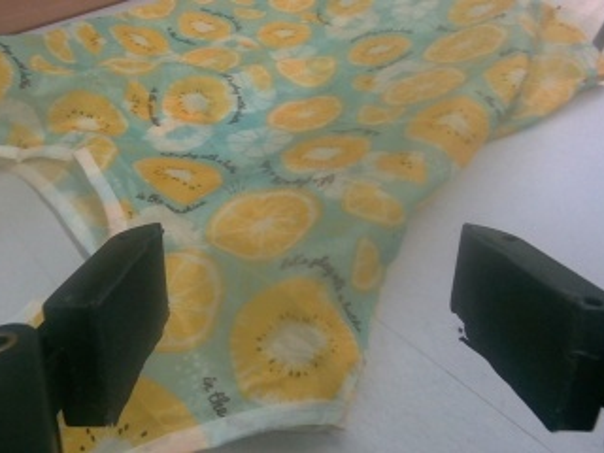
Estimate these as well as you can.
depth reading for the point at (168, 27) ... 0.355 metres.
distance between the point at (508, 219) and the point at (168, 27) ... 0.313 metres.
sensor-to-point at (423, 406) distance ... 0.171 metres.
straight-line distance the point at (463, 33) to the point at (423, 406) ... 0.274 metres.
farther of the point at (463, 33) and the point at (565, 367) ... The point at (463, 33).
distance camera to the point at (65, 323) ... 0.063 metres.
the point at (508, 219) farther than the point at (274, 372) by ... 0.099 metres.
